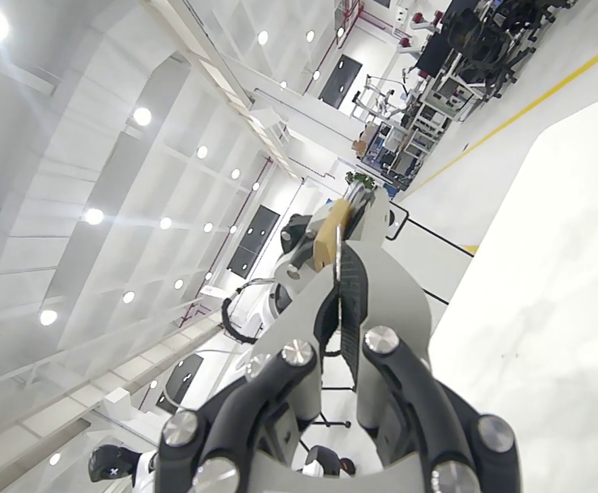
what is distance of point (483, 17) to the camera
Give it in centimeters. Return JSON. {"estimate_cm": 355.8}
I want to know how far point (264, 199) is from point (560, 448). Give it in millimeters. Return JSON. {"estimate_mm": 6600}
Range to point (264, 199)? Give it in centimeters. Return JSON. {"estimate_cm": 665.7}
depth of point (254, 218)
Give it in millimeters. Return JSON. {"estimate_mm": 6660}
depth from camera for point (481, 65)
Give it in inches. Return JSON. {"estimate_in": 142.8}
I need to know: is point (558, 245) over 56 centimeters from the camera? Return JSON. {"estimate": false}
